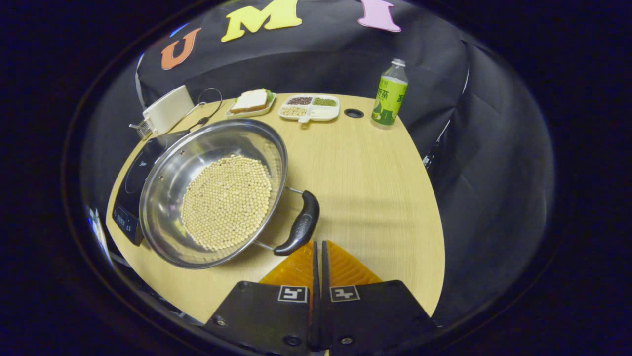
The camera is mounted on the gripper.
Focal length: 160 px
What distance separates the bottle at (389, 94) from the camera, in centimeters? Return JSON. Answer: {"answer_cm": 26.7}
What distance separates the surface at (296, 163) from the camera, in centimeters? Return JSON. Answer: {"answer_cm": 29.1}
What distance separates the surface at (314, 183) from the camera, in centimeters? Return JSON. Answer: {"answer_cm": 26.4}
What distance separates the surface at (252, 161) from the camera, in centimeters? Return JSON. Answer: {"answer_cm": 28.0}
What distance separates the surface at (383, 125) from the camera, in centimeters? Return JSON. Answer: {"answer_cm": 34.3}
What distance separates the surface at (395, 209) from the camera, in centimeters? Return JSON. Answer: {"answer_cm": 23.2}
